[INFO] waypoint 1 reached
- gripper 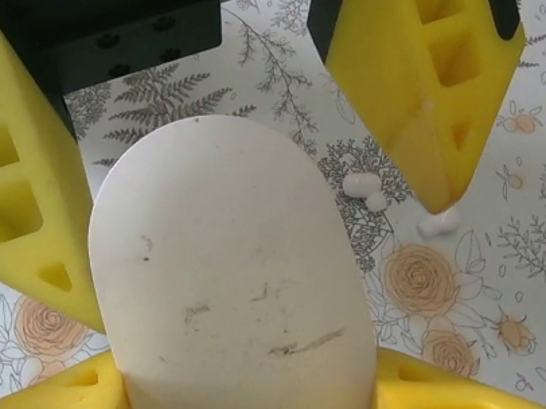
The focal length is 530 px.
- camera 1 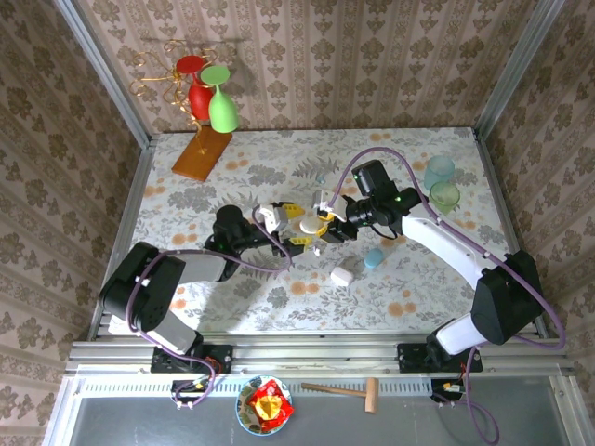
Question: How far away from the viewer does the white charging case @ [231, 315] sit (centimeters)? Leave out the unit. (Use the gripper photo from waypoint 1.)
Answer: 8.0

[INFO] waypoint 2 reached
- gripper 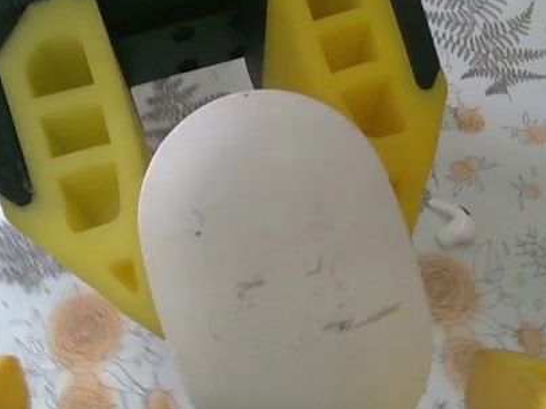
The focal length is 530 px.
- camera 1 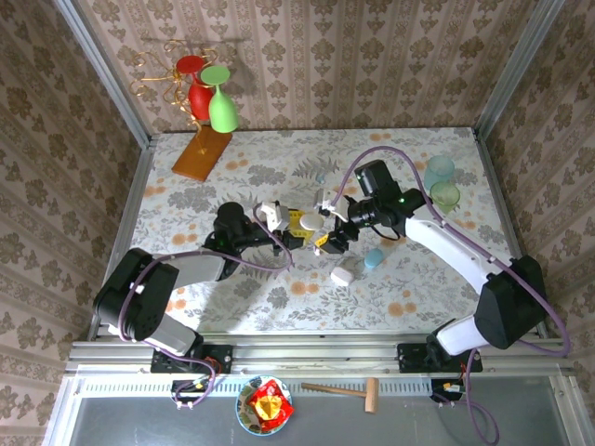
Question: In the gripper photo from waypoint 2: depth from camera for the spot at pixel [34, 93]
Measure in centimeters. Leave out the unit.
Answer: 8.9

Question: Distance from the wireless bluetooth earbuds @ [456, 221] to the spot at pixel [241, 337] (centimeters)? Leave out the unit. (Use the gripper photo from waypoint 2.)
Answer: 25.2

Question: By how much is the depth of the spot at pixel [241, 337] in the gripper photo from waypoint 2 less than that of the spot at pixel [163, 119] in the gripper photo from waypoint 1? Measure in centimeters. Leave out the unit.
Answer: 23.9

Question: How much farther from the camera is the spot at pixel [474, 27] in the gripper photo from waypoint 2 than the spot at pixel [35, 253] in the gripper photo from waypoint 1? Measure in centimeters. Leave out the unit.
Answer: 28.4

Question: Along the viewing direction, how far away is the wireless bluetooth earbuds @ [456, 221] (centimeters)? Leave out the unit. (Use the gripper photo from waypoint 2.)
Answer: 30.5

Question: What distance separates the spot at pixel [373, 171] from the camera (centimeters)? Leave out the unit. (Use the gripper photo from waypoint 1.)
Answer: 31.5

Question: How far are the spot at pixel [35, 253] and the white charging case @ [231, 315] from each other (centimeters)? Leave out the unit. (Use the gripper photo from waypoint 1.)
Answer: 4.0

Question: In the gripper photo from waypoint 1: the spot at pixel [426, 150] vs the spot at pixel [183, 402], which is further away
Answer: spot at pixel [426, 150]

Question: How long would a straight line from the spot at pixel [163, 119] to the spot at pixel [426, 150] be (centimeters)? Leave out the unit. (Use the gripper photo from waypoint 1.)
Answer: 23.1

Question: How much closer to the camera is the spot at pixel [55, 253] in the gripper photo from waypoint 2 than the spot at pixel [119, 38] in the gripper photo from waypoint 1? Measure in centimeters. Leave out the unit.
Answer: 4.9

